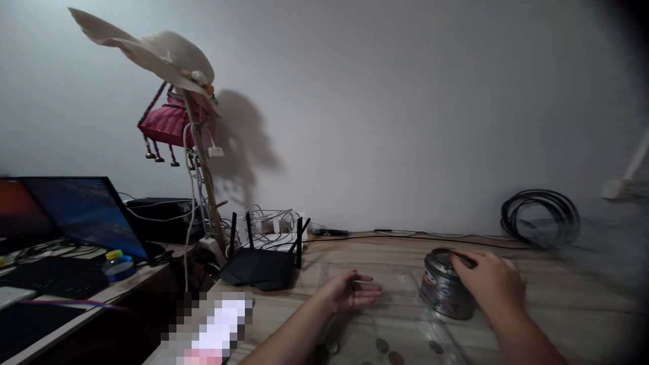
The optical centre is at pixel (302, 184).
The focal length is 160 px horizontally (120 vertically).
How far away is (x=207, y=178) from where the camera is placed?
621mm

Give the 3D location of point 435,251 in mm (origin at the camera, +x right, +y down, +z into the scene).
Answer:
(315, 212, 378)

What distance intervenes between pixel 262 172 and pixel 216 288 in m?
0.552

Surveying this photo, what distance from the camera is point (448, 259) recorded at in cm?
34.6

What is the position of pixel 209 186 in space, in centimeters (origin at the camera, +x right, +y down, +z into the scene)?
(-37.5, 1.4, 63.5)

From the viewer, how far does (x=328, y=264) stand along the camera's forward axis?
20.65 inches

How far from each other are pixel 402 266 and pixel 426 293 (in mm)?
121

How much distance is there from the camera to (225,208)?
0.803m

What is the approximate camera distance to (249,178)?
75.6 centimetres

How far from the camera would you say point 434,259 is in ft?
1.188

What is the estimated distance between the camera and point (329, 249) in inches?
24.12

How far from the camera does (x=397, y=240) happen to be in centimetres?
66.7

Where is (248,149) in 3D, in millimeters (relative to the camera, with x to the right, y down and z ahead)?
(-247, -204, 713)

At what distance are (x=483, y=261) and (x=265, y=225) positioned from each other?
27.33 inches

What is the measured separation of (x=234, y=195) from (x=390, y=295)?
75.0 centimetres

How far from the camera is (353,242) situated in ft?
2.161
